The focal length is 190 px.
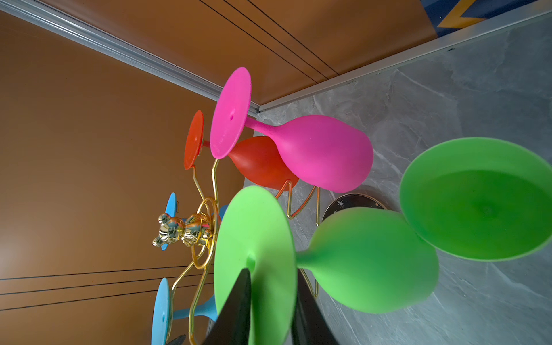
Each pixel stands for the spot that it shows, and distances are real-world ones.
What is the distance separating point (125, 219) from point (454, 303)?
2.578 feet

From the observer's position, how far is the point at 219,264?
0.119 meters

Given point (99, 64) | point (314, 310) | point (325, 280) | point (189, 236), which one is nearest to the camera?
point (314, 310)

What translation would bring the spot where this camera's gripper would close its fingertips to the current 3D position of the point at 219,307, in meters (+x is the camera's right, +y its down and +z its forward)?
(-0.027, 0.024, 0.015)

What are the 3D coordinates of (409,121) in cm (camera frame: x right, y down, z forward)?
(23.9, -7.2, 32.9)

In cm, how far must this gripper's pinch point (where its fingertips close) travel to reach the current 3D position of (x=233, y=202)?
4.3

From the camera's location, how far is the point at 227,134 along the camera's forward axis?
164mm

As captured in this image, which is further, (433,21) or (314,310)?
(433,21)

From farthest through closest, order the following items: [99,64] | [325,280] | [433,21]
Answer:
[99,64], [433,21], [325,280]

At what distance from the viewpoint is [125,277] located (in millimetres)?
624

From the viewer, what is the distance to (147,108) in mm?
631

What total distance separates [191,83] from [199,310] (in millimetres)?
655

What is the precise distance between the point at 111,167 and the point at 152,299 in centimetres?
44.2

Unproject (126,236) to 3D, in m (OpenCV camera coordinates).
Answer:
(-0.457, 0.209, 0.620)

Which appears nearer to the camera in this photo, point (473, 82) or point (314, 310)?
point (314, 310)

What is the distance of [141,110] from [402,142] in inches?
28.11

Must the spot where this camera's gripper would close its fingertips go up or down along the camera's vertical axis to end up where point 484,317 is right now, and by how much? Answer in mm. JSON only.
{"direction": "down", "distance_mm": 114}

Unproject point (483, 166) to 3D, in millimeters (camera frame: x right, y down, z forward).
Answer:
(187, 0, 169)

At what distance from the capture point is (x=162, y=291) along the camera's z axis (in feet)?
0.746

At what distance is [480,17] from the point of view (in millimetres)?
290

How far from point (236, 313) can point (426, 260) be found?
0.531 ft

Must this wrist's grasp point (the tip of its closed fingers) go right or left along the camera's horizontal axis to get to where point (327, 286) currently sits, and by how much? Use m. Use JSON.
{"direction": "right", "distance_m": 0.041}

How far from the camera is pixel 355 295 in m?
0.133

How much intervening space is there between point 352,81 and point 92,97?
708 millimetres

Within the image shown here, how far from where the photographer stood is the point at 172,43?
1.732ft

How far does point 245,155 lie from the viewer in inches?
11.09

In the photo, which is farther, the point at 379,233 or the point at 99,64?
the point at 99,64
